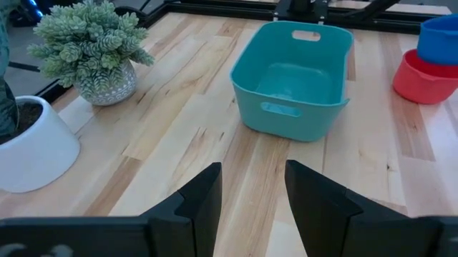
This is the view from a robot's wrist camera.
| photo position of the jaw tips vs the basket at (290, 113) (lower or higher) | Lower. |
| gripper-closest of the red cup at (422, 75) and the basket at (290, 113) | The basket. |
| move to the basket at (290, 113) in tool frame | Right: 6.2 cm; down: 2.1 cm; forward: 18.0 cm. |
